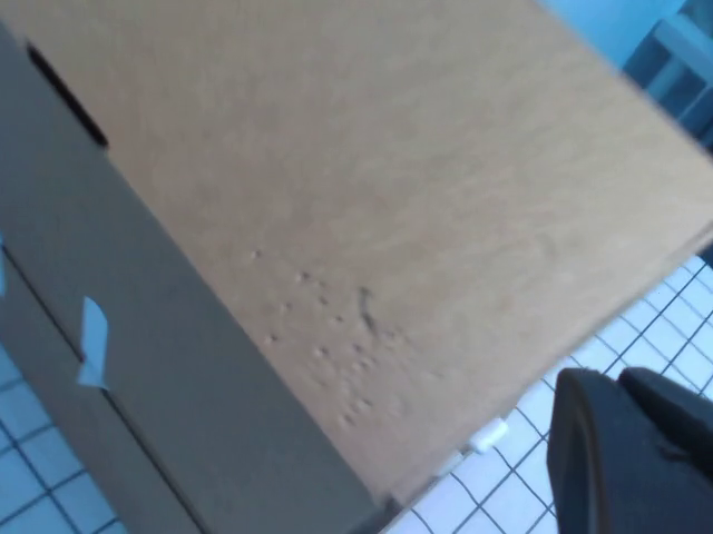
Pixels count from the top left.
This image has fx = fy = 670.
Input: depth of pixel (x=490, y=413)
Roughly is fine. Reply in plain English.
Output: Its depth is about 20 cm.
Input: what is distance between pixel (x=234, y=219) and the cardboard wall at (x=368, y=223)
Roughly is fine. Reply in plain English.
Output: Looks like 4 cm.
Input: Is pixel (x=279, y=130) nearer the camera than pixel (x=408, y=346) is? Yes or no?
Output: No.
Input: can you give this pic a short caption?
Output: a brown cardboard box with small dents on its side, sitting over a white grid surface.
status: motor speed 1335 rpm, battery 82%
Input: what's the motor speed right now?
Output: 1335 rpm
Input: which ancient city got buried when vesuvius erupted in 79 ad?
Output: pompeii
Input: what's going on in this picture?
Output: it's a tilted close-up of a cardboard box with bits of tape on it, with a white gridded surface underneath and a dark gripper part at the lower right.
